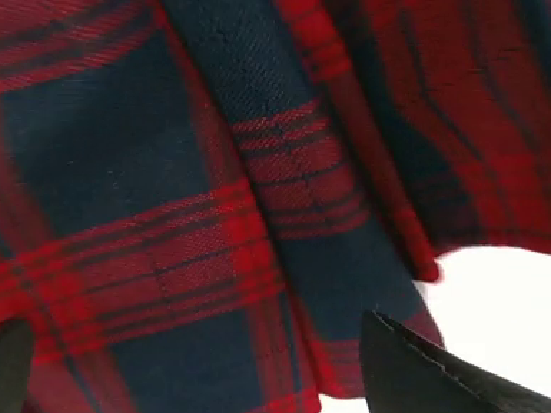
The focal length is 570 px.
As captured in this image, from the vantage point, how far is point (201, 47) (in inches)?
5.76

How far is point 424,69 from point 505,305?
10.4cm

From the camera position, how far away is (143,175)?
157 mm

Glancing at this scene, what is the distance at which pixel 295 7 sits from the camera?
0.487ft

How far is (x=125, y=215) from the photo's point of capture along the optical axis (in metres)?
0.160

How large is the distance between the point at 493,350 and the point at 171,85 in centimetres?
15.6

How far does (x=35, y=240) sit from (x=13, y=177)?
2.0 cm

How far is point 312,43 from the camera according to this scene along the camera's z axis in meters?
0.152

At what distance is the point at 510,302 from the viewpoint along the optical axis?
0.692 feet

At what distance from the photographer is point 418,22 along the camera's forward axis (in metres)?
0.146

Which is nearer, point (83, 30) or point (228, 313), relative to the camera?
point (83, 30)

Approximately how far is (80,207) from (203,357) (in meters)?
0.062

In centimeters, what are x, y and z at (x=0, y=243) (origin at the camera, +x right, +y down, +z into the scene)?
(-8.2, 1.1, 16.1)

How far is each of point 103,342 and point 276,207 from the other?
0.233ft

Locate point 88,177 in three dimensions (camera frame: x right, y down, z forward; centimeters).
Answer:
(-5.3, -0.8, 15.6)

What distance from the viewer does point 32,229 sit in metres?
0.161

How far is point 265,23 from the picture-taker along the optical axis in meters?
0.145

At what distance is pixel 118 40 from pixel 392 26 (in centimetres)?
7.0

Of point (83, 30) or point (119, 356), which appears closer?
point (83, 30)

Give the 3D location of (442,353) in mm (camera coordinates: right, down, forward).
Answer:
(33, 29, 114)
